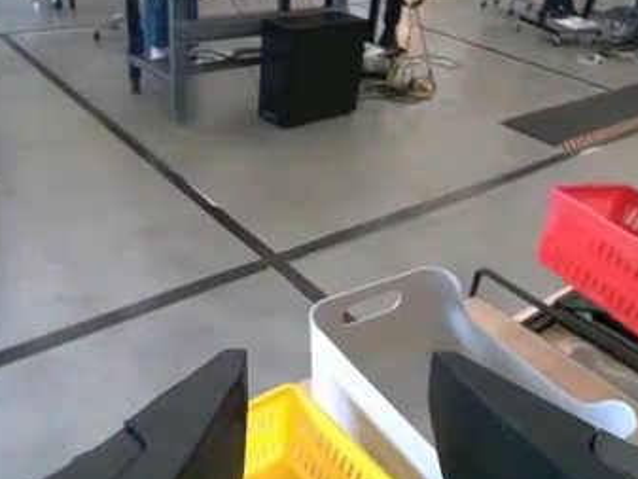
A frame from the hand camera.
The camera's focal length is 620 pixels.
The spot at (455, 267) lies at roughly 253.1 centimeters from the camera.
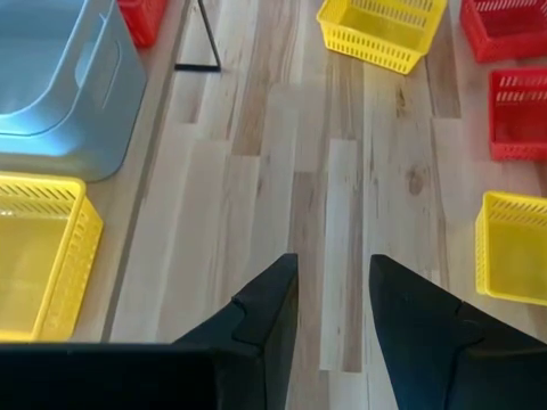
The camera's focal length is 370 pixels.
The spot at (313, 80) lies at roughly 52.2 centimeters from the camera.
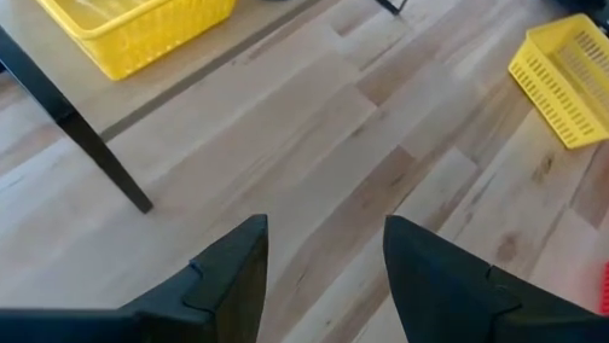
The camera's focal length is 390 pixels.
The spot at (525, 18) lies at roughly 56.3 centimeters from the camera.
